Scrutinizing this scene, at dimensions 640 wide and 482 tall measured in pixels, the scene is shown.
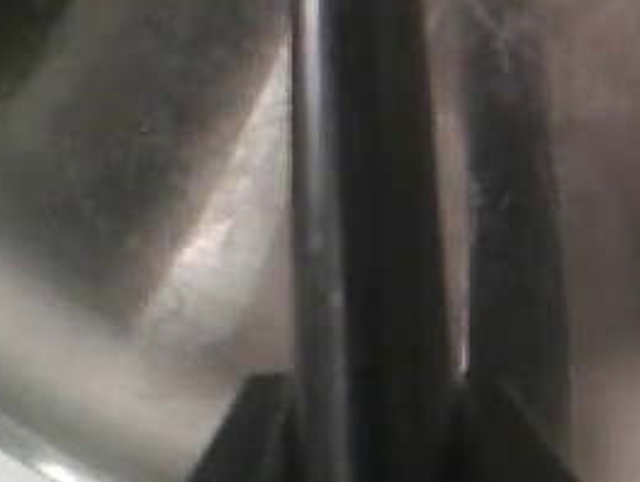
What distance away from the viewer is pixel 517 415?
112mm

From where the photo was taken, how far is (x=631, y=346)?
0.434 ft

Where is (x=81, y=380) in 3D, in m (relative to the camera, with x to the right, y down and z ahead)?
(-0.029, 0.017, 0.148)

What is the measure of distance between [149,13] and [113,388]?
0.047 metres

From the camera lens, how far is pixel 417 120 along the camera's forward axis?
4.50 inches

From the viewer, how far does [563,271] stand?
0.135 m

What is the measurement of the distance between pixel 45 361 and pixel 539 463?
68 mm

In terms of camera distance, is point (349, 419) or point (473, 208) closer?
point (349, 419)

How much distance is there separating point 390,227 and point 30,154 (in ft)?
0.207

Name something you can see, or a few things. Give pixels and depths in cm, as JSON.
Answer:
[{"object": "knife", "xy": [361, 49], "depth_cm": 11.4}]

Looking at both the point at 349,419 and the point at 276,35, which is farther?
the point at 276,35

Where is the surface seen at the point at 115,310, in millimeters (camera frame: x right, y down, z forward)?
(-25, 8, 148)

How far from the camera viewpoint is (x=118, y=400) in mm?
146

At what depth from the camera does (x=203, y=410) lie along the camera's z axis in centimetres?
14.3

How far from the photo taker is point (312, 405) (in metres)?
0.107

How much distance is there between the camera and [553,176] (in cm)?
13.6
